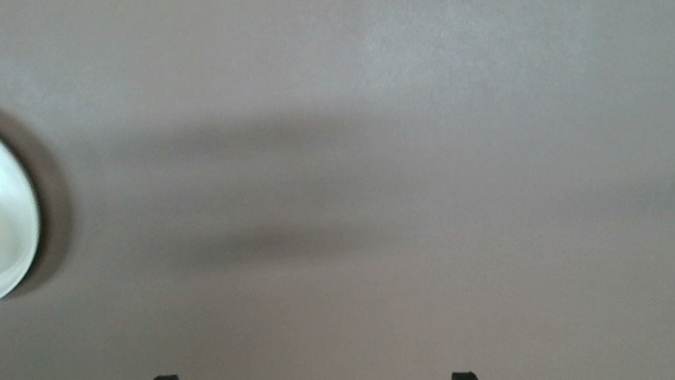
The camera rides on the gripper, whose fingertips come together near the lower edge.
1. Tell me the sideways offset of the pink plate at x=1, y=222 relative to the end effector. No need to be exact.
Left 32 cm
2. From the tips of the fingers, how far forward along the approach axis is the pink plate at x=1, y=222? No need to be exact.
Around 28 cm
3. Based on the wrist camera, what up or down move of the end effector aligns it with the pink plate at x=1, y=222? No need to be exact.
Up 2 cm
